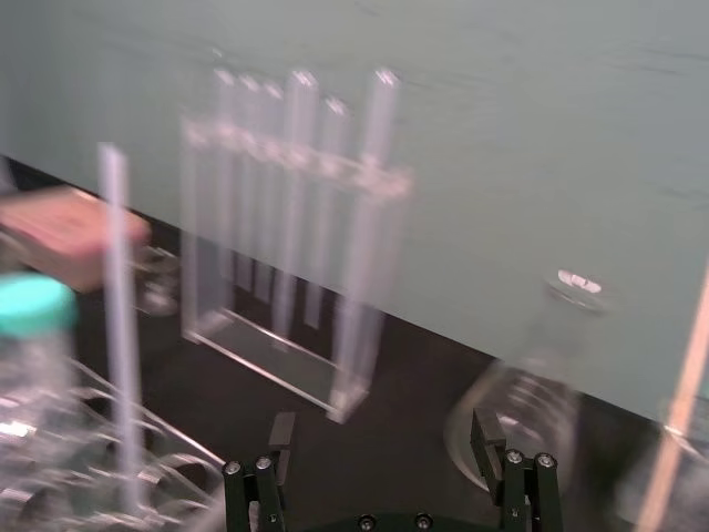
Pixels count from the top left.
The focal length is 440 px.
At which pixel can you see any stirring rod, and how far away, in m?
(117,321), 0.201 m

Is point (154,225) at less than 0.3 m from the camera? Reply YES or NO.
NO

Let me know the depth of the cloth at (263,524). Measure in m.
Cloth not found

